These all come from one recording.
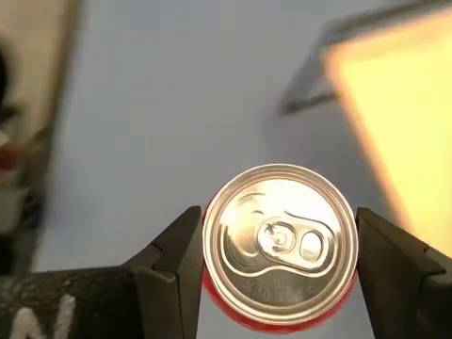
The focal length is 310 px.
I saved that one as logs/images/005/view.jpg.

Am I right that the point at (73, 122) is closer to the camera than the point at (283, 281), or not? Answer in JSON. {"estimate": false}
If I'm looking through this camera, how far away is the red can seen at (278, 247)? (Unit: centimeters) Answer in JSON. {"estimate_cm": 10}
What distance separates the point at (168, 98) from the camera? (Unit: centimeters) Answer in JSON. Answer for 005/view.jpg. {"estimate_cm": 39}
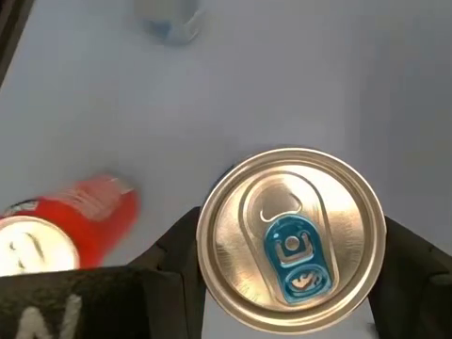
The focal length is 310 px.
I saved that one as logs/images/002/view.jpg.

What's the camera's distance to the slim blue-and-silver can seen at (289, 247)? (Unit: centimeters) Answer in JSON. {"estimate_cm": 8}
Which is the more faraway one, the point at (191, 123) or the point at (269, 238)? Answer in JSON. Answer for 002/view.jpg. {"estimate": "point at (191, 123)"}
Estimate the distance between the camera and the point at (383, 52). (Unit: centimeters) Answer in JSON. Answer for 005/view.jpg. {"estimate_cm": 25}
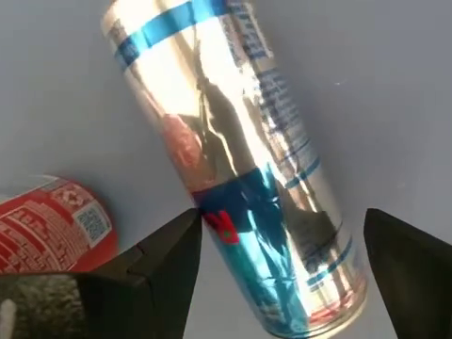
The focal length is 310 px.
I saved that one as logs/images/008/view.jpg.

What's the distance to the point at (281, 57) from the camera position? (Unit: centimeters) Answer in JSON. {"estimate_cm": 13}
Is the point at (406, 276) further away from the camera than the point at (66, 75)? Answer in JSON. {"estimate": false}
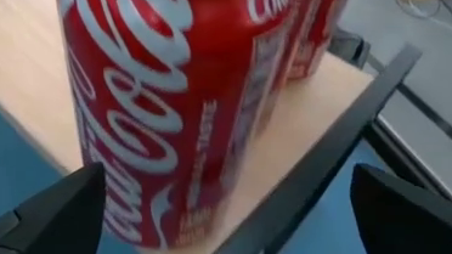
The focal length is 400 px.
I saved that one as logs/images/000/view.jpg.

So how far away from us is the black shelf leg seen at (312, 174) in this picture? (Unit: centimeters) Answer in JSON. {"estimate_cm": 17}
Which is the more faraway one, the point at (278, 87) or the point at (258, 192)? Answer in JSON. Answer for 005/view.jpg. {"estimate": "point at (278, 87)"}
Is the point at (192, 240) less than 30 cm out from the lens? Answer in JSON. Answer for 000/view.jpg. {"estimate": true}
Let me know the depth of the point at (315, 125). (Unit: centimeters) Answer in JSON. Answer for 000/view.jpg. {"estimate_cm": 23}
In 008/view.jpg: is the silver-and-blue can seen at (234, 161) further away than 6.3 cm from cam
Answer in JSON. {"estimate": true}
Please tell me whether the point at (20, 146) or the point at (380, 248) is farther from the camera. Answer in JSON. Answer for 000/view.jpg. {"estimate": "point at (20, 146)"}
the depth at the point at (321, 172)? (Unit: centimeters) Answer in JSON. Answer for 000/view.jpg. {"estimate_cm": 17}
